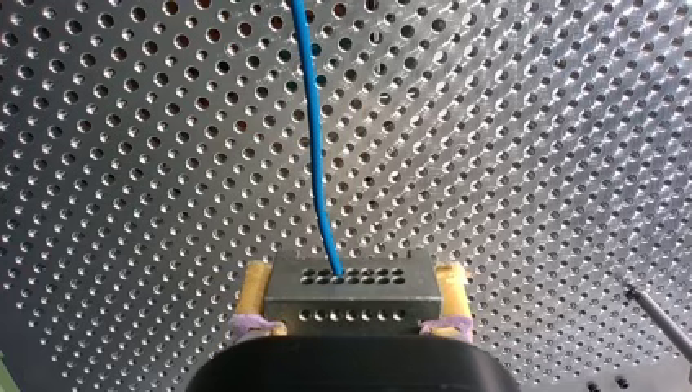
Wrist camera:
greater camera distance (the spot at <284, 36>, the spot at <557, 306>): spot at <557, 306>
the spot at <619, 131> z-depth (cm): 36.0
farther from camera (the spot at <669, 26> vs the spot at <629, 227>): spot at <629, 227>
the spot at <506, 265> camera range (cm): 41.4
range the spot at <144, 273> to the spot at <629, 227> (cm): 39.1
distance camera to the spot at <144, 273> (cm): 38.7
